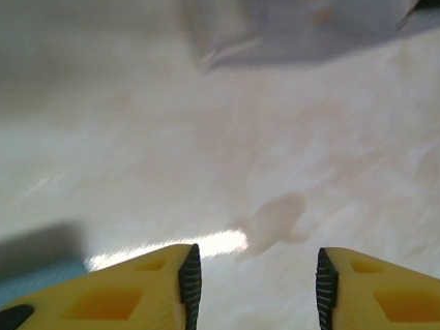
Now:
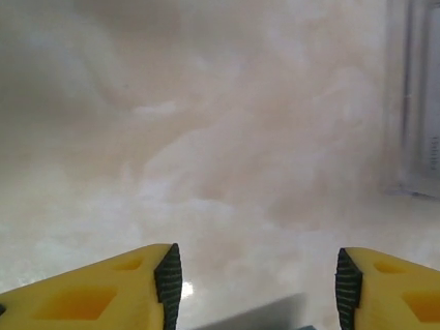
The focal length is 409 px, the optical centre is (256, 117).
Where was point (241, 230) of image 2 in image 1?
out of view
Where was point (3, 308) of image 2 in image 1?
on the gripper
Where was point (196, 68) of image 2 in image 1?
out of view
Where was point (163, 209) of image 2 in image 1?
out of view
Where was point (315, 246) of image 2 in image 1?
[82, 149]
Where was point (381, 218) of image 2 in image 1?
[209, 108]
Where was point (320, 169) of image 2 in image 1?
[47, 32]
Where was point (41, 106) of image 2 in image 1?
out of view
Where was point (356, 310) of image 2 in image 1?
on the gripper
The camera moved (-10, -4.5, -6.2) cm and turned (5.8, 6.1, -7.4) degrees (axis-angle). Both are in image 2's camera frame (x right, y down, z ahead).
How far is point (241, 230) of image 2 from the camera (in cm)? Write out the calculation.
In image 1: out of view, so can't triangulate
Estimated depth ~ 16.0 cm
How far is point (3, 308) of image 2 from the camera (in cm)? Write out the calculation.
In image 1: it moves with the camera, so can't triangulate
Estimated depth ~ 6.2 cm
